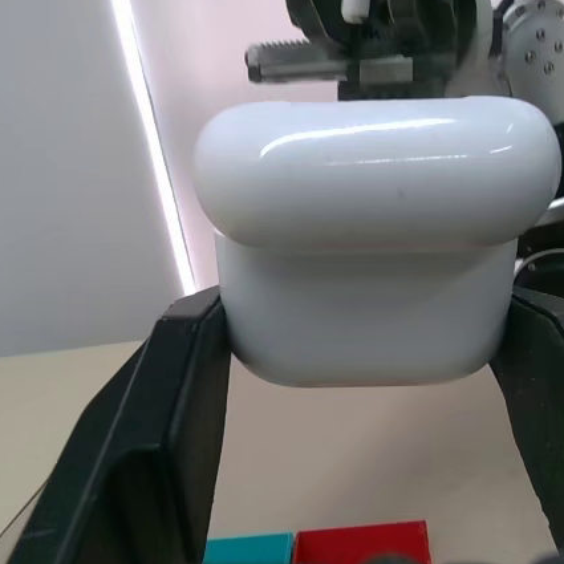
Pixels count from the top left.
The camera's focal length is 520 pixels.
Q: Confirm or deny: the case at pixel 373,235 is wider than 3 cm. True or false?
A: True
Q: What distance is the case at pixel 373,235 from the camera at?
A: Its depth is about 0.073 m.
